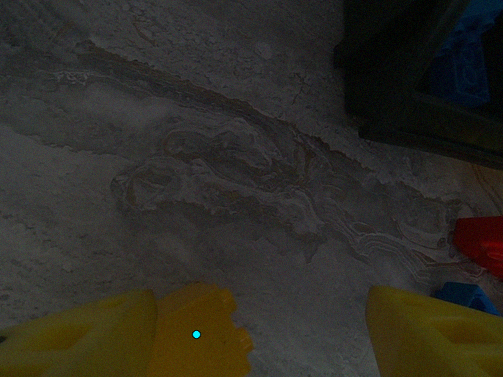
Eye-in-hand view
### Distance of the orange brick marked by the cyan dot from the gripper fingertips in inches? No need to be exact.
about 1 in

